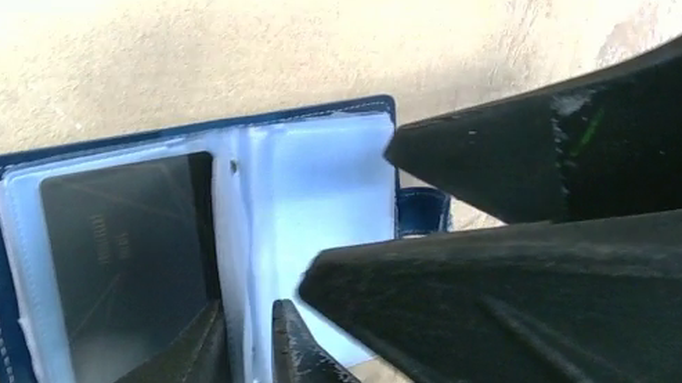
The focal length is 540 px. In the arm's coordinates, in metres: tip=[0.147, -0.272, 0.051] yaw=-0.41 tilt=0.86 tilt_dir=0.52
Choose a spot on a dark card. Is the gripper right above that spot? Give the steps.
Dark card: at (132, 224)
Going straight down, the gripper lands at: (249, 312)
Offset right in the picture ≈ -0.019 m
Offset up in the picture ≈ 0.020 m
Picture right, in the arm's axes = (cos(yaw), sin(yaw)) = (cos(-0.41), sin(-0.41)) = (0.917, -0.399)
Picture up, in the arm's axes = (-sin(yaw), cos(yaw)) = (0.399, 0.917)
Move = offset right · picture right + offset up · picture up = -0.019 · (0.917, -0.399) + 0.020 · (0.399, 0.917) = (-0.009, 0.026) m
Target = tip + move = (0.147, -0.272) + (-0.009, 0.026) = (0.138, -0.246) m
Distance to move = √((-0.009)² + 0.026²) = 0.028 m
Lined up (within 0.02 m)? 0.028 ≥ 0.02, so no
